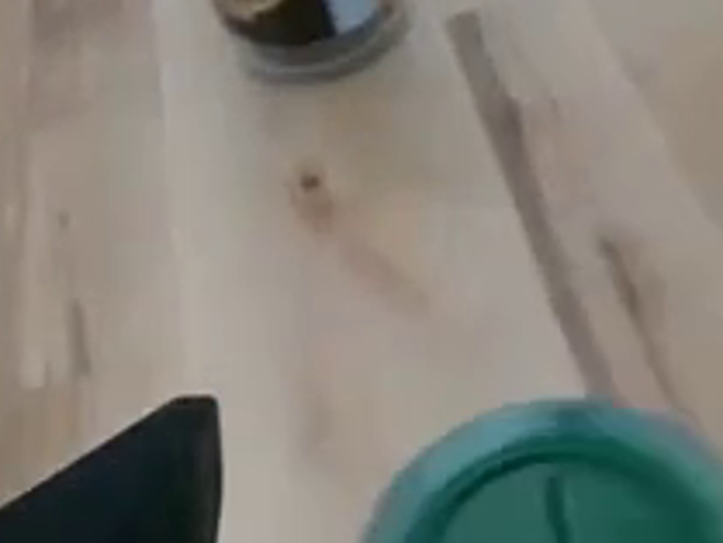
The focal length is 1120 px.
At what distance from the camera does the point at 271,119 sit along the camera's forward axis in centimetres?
33.5

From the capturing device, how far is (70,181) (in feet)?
1.104

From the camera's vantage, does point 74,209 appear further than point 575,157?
Yes

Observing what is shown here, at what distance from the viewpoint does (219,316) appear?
0.291 meters

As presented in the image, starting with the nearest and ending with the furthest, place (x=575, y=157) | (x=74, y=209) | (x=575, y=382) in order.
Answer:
1. (x=575, y=382)
2. (x=575, y=157)
3. (x=74, y=209)

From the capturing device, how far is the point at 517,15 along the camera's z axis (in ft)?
1.124

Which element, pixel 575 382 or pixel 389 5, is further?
pixel 389 5

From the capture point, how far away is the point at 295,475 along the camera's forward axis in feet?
0.841

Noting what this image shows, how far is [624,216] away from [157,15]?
0.182 m

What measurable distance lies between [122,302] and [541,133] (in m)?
0.123

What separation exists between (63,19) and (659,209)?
22.1 cm

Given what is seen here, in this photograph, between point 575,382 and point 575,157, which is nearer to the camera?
point 575,382

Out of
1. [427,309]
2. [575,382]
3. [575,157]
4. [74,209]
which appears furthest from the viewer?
[74,209]

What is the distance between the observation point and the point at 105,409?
27.9cm

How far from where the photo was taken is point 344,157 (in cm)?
31.9

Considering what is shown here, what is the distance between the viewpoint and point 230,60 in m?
0.357

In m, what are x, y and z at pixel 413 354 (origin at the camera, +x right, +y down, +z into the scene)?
(0.013, 0.020, 0.271)

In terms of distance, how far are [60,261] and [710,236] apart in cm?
17.6

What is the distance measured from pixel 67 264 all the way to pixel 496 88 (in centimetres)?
13.2

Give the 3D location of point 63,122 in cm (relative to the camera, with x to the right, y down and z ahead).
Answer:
(-9.3, -4.7, 35.4)

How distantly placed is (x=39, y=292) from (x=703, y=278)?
0.176 metres

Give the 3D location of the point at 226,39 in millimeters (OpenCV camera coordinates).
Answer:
(-43, -75, 364)

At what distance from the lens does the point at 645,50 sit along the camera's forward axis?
321mm
